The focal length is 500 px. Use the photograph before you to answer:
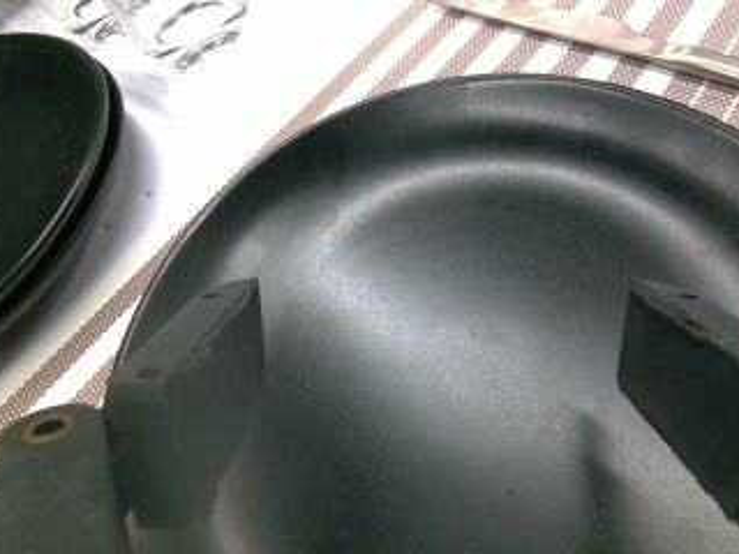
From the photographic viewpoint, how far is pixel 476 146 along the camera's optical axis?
18.1 cm

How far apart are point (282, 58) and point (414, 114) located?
0.110 metres

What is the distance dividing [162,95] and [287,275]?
155 millimetres

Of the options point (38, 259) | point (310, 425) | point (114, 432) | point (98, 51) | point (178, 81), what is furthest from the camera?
point (98, 51)

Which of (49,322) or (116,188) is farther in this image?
(116,188)

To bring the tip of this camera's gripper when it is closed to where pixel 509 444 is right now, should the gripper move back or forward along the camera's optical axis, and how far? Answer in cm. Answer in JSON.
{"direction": "forward", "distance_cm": 2.2}

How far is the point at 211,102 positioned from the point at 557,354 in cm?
20.8

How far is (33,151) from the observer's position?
23.8 cm

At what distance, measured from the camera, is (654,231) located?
0.151m

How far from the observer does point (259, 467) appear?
5.77 inches

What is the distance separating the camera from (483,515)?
0.415 feet

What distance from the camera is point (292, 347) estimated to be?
0.165 m

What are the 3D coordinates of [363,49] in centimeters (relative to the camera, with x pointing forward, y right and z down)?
(24.8, -0.2, -11.3)

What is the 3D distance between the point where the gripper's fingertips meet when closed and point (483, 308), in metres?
0.049

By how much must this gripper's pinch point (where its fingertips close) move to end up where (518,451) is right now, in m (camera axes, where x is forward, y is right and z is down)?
(0.021, 0.025, 0.041)

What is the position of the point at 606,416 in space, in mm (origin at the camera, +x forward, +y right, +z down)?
(131, 64, 38)

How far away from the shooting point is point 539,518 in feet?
0.402

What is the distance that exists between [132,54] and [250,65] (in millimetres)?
86

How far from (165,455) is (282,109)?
0.660 feet

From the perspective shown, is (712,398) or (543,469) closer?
(712,398)

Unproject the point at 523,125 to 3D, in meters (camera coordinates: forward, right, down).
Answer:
(0.175, 0.055, -0.054)

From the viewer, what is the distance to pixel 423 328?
158mm

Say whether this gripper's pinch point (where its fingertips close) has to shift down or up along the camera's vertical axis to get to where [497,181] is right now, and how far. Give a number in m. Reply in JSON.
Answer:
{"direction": "up", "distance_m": 0.040}

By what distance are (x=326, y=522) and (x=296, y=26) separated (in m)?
0.245

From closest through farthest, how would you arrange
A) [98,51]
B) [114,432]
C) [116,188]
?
[114,432] < [116,188] < [98,51]

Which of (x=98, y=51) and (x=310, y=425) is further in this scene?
(x=98, y=51)

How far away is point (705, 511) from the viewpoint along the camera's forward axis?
114 millimetres
